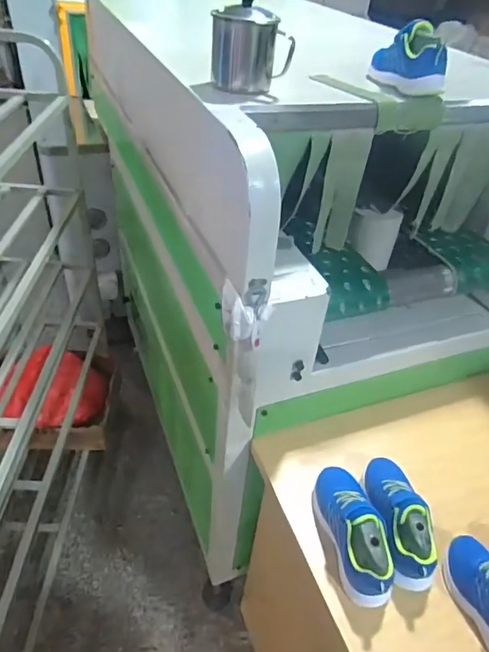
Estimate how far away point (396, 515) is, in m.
0.65
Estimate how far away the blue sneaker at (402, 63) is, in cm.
72.4
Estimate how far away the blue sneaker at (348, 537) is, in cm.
67.0
